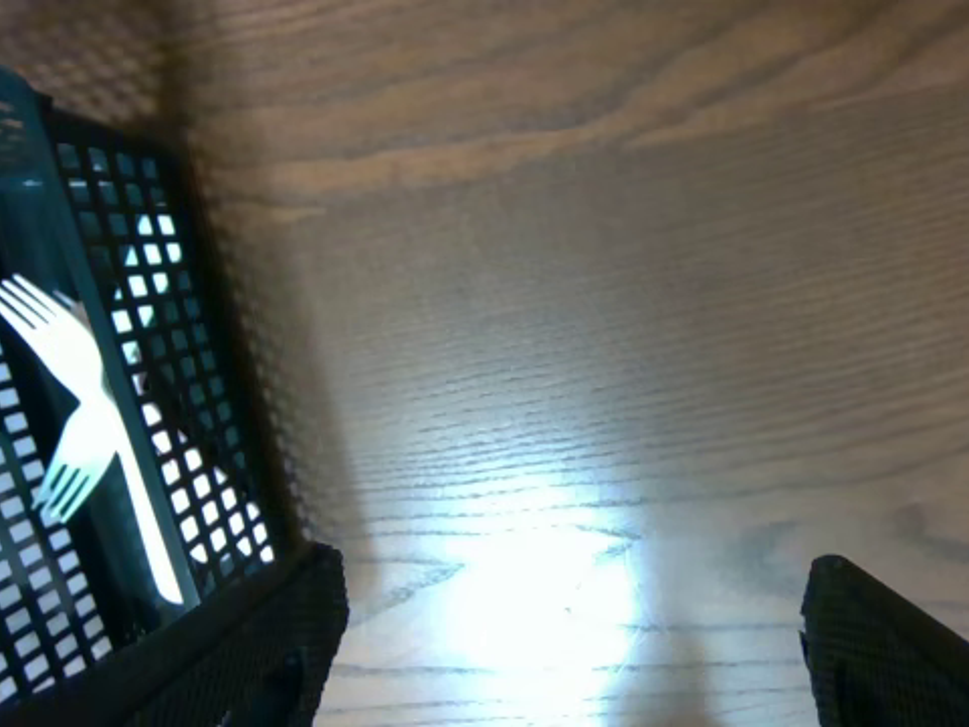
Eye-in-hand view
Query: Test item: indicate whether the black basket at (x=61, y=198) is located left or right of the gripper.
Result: Left
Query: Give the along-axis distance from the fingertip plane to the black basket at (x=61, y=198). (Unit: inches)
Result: 6.0 in
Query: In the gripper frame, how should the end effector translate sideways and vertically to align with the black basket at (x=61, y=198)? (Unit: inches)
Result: Left: 6.9 in, up: 1.2 in
